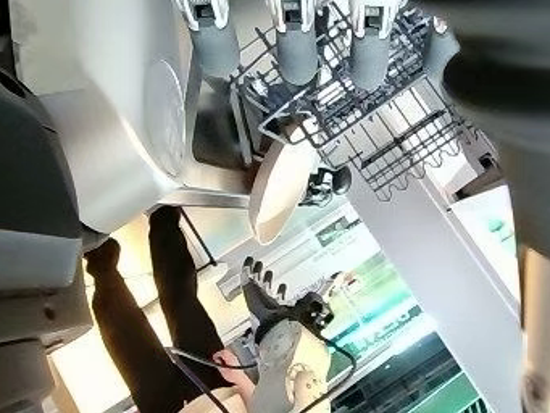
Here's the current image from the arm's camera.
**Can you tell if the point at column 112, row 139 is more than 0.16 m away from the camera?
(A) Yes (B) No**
(A)

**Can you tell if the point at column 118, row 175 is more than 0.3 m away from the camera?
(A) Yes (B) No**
(B)

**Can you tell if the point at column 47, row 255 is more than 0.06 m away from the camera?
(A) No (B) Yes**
(B)

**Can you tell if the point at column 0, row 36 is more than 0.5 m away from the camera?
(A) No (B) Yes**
(A)

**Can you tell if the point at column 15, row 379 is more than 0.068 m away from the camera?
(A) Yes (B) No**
(A)

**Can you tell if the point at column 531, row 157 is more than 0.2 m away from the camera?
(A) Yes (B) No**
(B)

